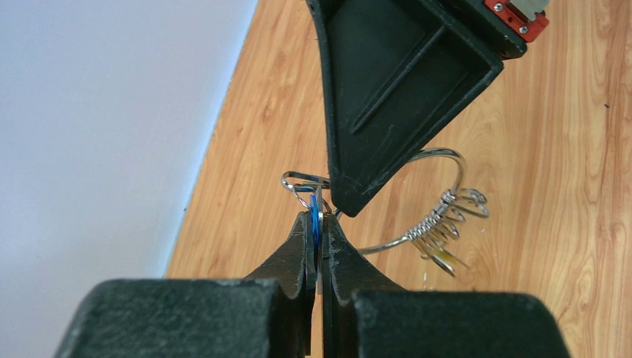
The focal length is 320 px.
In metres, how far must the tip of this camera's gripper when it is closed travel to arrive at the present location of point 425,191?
0.26

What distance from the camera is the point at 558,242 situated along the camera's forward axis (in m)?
0.29

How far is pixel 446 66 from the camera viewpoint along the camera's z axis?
0.12m

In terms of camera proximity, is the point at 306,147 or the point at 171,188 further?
the point at 171,188

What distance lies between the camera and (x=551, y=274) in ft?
0.95

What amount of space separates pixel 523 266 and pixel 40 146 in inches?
25.97

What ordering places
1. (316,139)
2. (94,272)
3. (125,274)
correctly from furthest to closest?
(125,274) → (94,272) → (316,139)

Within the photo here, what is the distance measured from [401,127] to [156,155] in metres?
0.61

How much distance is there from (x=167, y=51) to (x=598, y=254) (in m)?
0.72

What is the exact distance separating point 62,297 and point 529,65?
29.46 inches

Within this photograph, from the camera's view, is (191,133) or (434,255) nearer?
(434,255)

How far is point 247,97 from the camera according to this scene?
2.144 feet

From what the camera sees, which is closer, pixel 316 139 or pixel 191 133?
pixel 316 139

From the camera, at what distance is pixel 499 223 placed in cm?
32.7

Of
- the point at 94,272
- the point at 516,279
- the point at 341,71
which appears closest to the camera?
the point at 341,71

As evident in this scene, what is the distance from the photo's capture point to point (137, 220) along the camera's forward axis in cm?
60.3

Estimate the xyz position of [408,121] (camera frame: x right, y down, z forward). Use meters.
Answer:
(0.033, -0.023, 0.123)

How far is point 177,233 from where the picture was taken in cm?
64.9

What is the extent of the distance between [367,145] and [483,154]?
283 mm

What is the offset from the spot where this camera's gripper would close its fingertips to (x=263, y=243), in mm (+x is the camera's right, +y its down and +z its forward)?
(-90, 78, 354)

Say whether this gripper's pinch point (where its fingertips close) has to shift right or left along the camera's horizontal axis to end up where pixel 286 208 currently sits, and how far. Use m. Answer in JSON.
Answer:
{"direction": "left", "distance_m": 0.053}

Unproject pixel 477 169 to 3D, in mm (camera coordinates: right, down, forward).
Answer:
(173, -14, 357)

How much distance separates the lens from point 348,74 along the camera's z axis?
0.391ft

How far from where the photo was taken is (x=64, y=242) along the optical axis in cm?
51.6

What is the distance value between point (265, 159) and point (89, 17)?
36.6 centimetres

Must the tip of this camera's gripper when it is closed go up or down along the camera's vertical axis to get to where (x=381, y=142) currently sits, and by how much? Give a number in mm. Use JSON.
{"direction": "up", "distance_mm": 33}

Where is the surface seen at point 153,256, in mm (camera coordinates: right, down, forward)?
(-331, 147, 631)
